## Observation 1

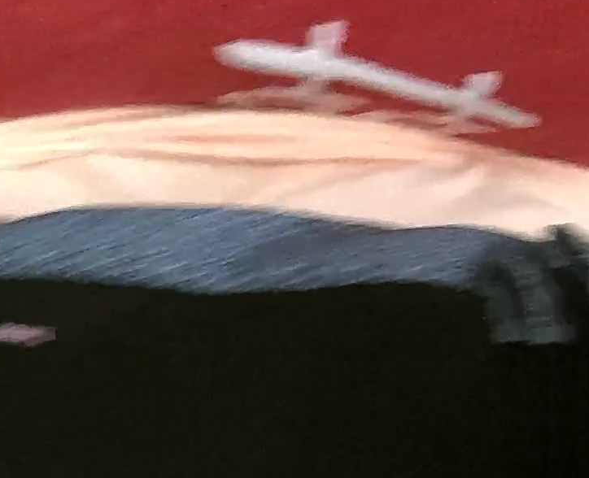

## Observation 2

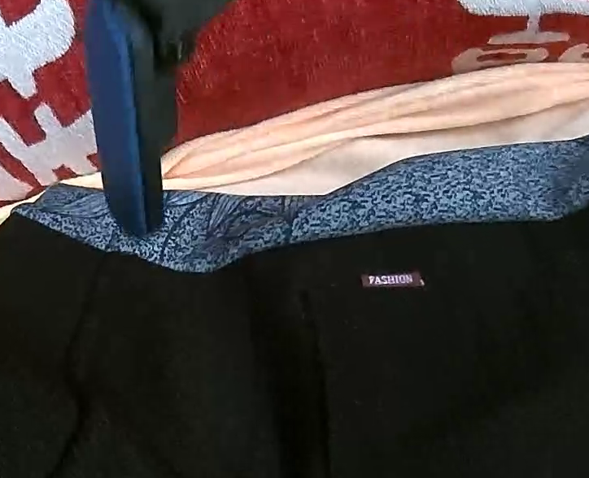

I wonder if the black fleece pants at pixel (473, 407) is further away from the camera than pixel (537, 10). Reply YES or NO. NO
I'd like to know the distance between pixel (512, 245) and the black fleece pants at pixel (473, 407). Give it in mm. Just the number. 67
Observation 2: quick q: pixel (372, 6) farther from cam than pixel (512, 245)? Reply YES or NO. YES
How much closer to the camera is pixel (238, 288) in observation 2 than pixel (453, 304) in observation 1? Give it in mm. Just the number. 31
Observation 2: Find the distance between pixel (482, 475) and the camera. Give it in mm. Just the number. 116
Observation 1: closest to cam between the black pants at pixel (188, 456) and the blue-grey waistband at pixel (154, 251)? black pants
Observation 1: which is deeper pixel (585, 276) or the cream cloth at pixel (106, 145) cream cloth at pixel (106, 145)
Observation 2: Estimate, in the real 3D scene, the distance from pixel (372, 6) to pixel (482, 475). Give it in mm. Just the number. 192
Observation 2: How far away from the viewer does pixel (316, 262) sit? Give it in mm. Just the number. 172
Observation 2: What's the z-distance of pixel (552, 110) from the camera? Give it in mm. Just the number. 248
